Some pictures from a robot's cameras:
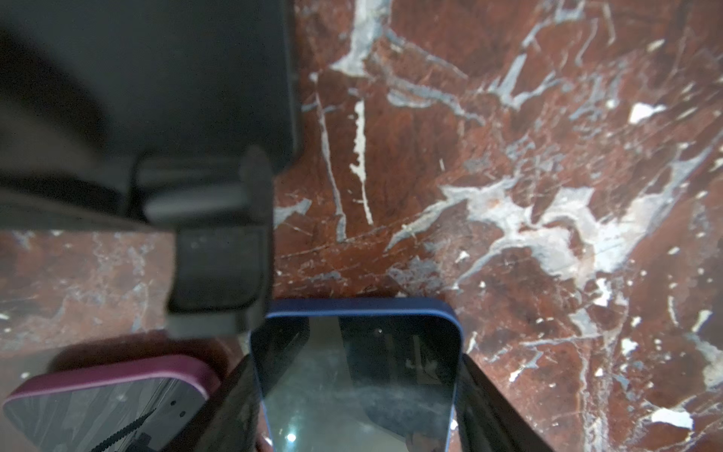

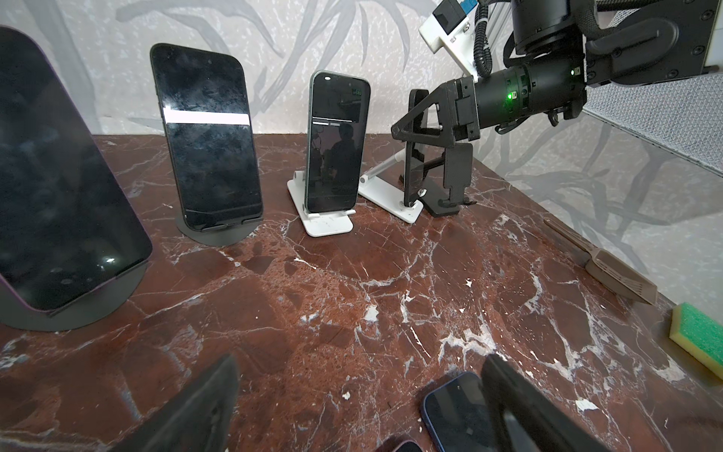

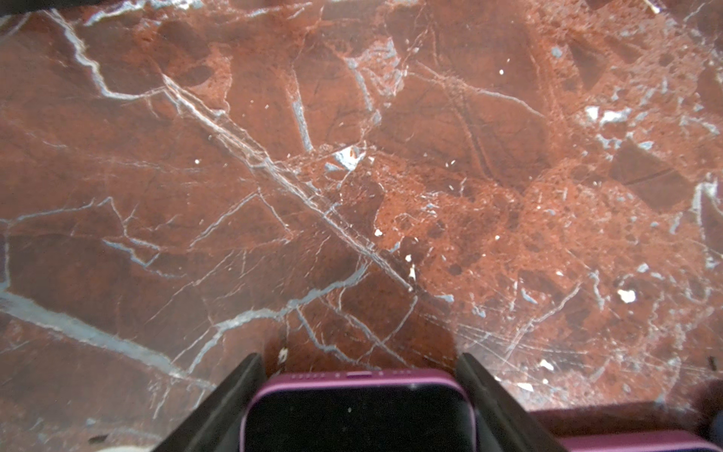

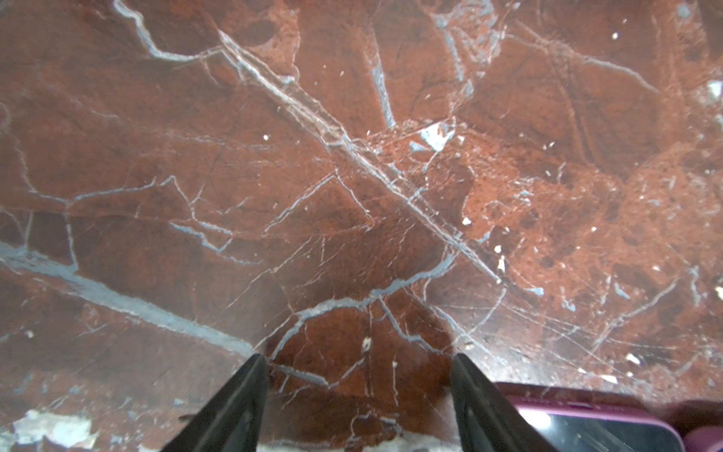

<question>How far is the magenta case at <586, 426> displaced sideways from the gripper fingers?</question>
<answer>Should be 82 millimeters to the right.</answer>
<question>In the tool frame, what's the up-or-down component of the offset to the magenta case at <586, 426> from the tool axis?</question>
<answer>Around 14 millimeters down, I think.</answer>
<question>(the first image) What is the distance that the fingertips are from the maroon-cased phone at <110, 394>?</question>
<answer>Around 86 millimeters to the maroon-cased phone at <110, 394>.</answer>
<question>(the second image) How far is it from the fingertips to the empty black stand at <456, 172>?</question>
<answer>384 millimeters from the fingertips.</answer>
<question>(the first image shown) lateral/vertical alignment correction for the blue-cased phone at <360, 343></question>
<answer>0 millimeters to the right and 18 millimeters up, then it's aligned.</answer>
